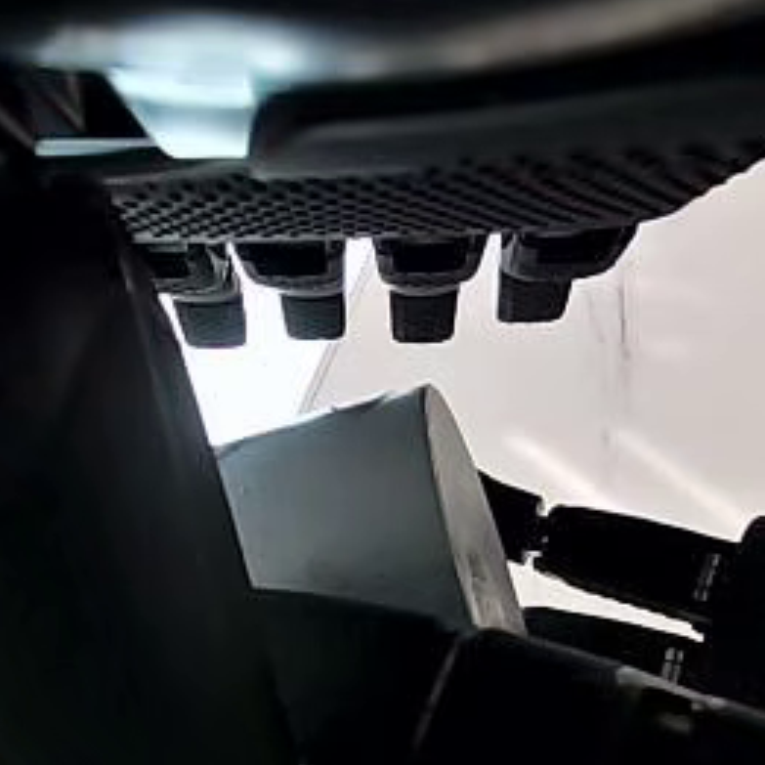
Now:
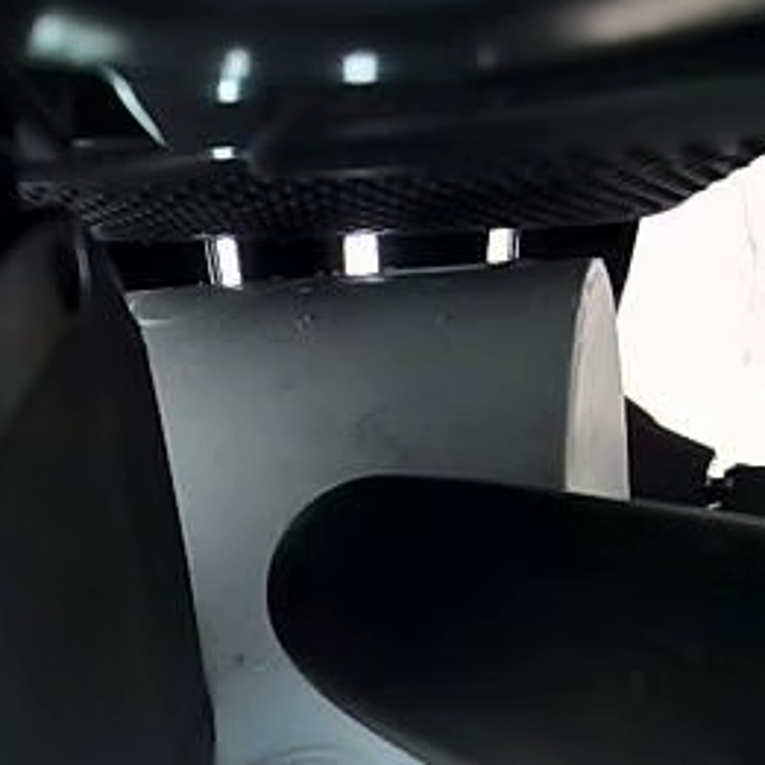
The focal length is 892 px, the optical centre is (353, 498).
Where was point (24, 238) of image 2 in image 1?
on the gripper
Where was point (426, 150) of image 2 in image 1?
on the gripper
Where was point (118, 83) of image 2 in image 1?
on the gripper
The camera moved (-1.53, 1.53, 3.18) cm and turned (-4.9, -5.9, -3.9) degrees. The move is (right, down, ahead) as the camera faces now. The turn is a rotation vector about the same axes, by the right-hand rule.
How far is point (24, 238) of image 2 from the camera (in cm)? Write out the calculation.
In image 1: it moves with the camera, so can't triangulate
Estimated depth ≈ 4.8 cm
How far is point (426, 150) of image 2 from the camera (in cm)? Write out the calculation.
In image 1: it moves with the camera, so can't triangulate
Estimated depth ≈ 5.7 cm
